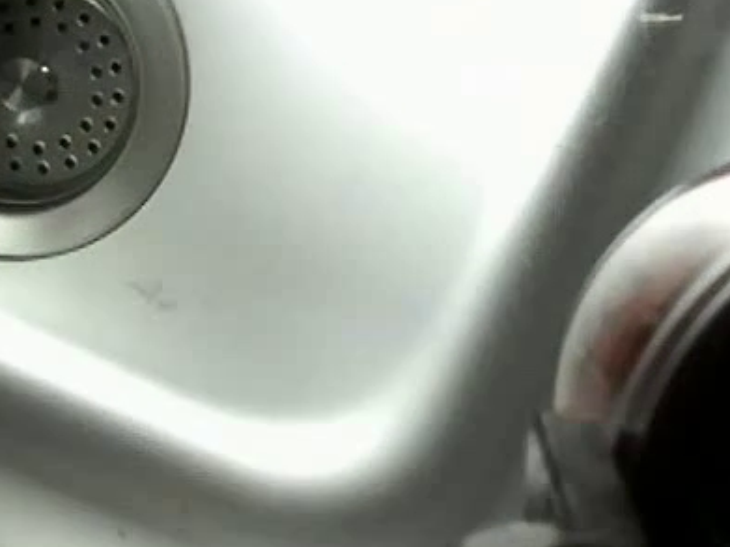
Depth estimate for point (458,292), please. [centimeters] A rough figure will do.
Around 44 cm
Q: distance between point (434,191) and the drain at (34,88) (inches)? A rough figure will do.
Around 5 in
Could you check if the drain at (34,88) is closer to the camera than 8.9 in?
No
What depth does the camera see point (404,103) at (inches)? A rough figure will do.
Around 17 in
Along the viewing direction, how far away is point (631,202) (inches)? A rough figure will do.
Around 17 in
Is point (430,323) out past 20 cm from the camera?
Yes
